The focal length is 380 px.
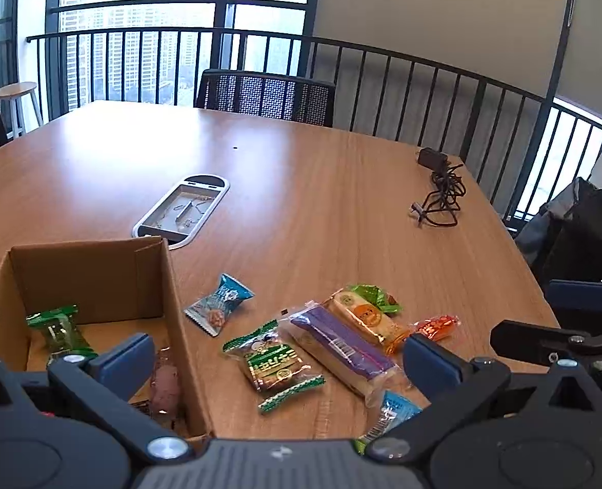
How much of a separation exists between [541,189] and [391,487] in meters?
2.263

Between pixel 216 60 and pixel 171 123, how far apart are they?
1098 mm

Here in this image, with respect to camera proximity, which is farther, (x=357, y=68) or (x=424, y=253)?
(x=357, y=68)

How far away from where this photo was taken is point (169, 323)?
0.320 m

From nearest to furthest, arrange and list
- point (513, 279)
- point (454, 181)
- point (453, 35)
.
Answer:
point (513, 279) → point (454, 181) → point (453, 35)

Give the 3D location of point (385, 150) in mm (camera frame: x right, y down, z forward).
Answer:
(223, -247, 970)

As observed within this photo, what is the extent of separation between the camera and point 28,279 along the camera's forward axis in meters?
0.288

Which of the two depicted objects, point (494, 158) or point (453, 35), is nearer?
point (453, 35)

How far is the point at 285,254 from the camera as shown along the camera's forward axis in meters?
0.514

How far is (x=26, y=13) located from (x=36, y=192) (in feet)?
6.969

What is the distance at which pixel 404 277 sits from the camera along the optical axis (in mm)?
513

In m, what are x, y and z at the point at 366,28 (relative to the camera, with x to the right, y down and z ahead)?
(0.329, -1.046, 1.627)

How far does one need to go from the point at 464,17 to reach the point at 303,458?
2.009 m

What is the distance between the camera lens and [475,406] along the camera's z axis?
0.232 feet

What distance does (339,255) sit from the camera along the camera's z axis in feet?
1.750

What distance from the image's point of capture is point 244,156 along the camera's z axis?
79.4cm

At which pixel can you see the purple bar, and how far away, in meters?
(338, 351), 0.344 meters

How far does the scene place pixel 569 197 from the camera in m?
0.654
